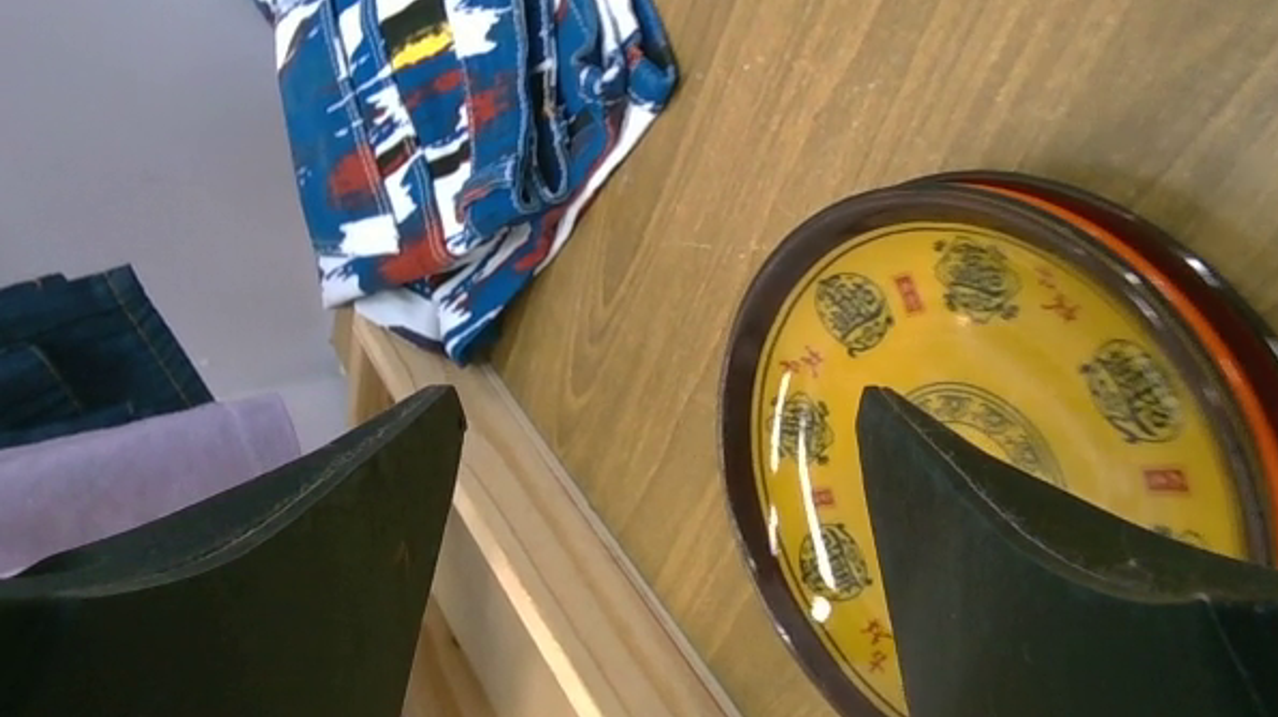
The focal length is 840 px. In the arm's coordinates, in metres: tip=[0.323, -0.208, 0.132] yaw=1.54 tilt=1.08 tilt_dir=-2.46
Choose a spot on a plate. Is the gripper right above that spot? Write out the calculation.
Plate: pixel (956, 297)
Going straight down, the gripper lands at: (958, 343)
Gap right in the image ≈ 0.000 m
Gap up in the image ≈ 0.011 m
Image right, in the arm's axes = (cos(yaw), sin(yaw)) = (cos(1.54), sin(1.54)) = (0.031, 1.000)
Image up, in the arm's axes = (-sin(yaw), cos(yaw)) = (-1.000, 0.031)
Move = gap right × image right + gap up × image up = 0.000 × (0.031, 1.000) + 0.011 × (-1.000, 0.031) = (-0.011, 0.000) m
New position = tip + move = (0.323, -0.208) + (-0.011, 0.000) = (0.312, -0.208) m
Distance to move = √((-0.011)² + 0.000²) = 0.011 m
Lined up (within 0.02 m)? 0.011 < 0.02, so yes
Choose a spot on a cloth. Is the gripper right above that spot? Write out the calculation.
Cloth: pixel (475, 61)
Going straight down, the gripper lands at: (958, 343)
Gap right in the image ≈ -0.235 m
Gap up in the image ≈ 0.091 m
Image right, in the arm's axes = (cos(yaw), sin(yaw)) = (cos(1.54), sin(1.54)) = (0.031, 1.000)
Image up, in the arm's axes = (-sin(yaw), cos(yaw)) = (-1.000, 0.031)
Move = gap right × image right + gap up × image up = -0.235 × (0.031, 1.000) + 0.091 × (-1.000, 0.031) = (-0.098, -0.232) m
New position = tip + move = (0.323, -0.208) + (-0.098, -0.232) = (0.225, -0.440) m
Distance to move = √((-0.098)² + (-0.232)²) = 0.252 m
Lined up (within 0.02 m)? 0.252 ≥ 0.02, so no
